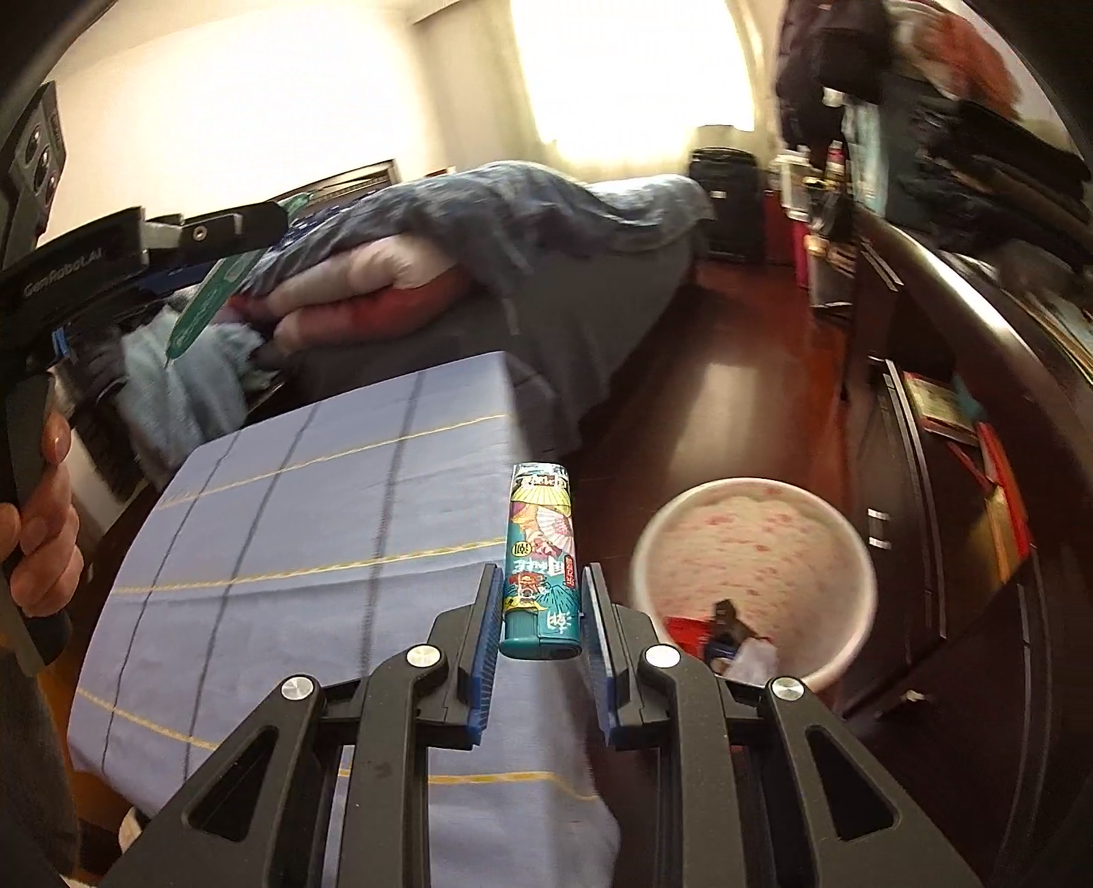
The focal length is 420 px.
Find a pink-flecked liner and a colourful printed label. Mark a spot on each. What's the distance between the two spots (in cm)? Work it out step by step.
Pink-flecked liner: pixel (752, 540), depth ≈ 42.3 cm
Colourful printed label: pixel (544, 554), depth ≈ 11.9 cm
Difference across the image ≈ 24.4 cm
Depth difference = 42.3 - 11.9 = 30.4 cm
Distance = √(difference across the image² + depth difference²) = √(24.4² + 30.4²) = 39.0 cm
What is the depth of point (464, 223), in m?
0.494
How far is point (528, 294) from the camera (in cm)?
67.8
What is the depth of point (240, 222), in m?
0.100
